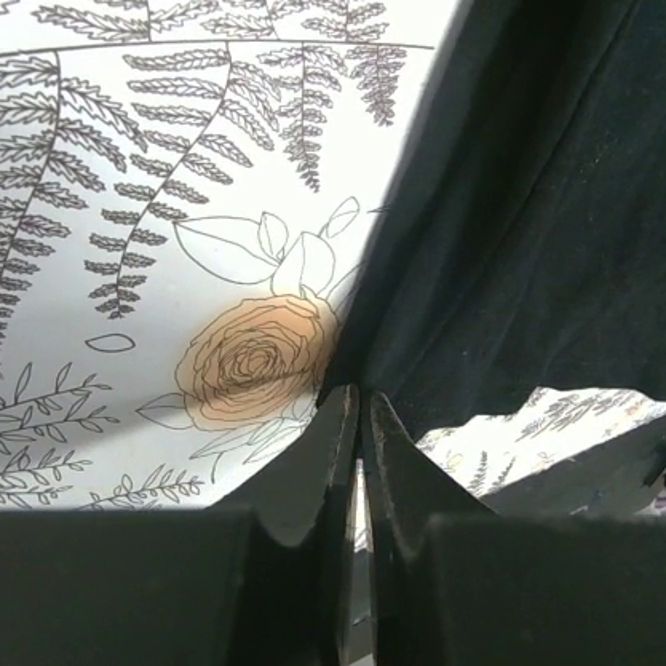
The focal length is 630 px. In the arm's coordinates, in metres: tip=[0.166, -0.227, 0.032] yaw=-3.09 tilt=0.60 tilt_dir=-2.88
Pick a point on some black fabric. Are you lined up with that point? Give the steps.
Black fabric: pixel (644, 126)
Where the gripper would land if lowered straight down: (326, 366)
Offset right in the picture ~ 0.092 m
Offset up in the picture ~ 0.043 m
Picture right, in the arm's axes = (cos(yaw), sin(yaw)) = (cos(-3.09), sin(-3.09)) = (-0.999, -0.052)
Picture up, in the arm's axes = (-sin(yaw), cos(yaw)) = (0.052, -0.999)
Move = offset right * picture right + offset up * picture up = 0.092 * (-0.999, -0.052) + 0.043 * (0.052, -0.999) = (-0.090, -0.048) m
New position = tip + move = (0.166, -0.227) + (-0.090, -0.048) = (0.076, -0.275) m
Length of the move = sqrt((-0.090)**2 + (-0.048)**2) = 0.102 m
Lined up (within 0.02 m)? 0.102 >= 0.02, so no
